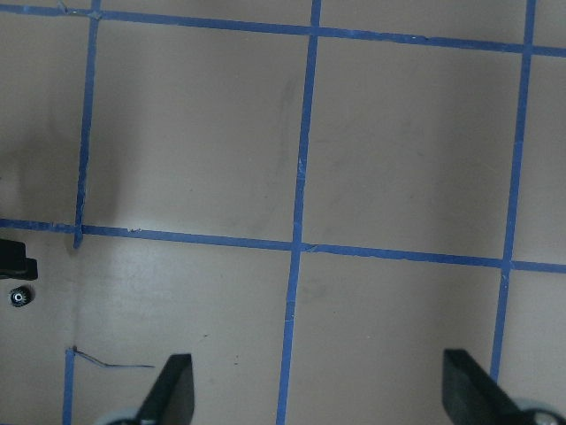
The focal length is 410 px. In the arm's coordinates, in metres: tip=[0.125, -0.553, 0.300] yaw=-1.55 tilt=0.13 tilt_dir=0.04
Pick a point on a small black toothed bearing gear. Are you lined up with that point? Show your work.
Small black toothed bearing gear: at (20, 296)
Going straight down, the gripper lands at: (297, 269)
Offset right in the image ≈ -0.311 m
Offset up in the image ≈ -0.022 m
Image right, in the arm's axes = (cos(yaw), sin(yaw)) = (cos(-1.55), sin(-1.55)) = (0.021, -1.000)
Image up, in the arm's axes = (-sin(yaw), cos(yaw)) = (1.000, 0.021)
Move = offset right × image right + offset up × image up = -0.311 × (0.021, -1.000) + (-0.022) × (1.000, 0.021) = (-0.029, 0.311) m
Target = tip + move = (0.125, -0.553) + (-0.029, 0.311) = (0.096, -0.242) m
Distance to move = √((-0.029)² + 0.311²) = 0.312 m
Lined up (within 0.02 m)? 0.312 ≥ 0.02, so no
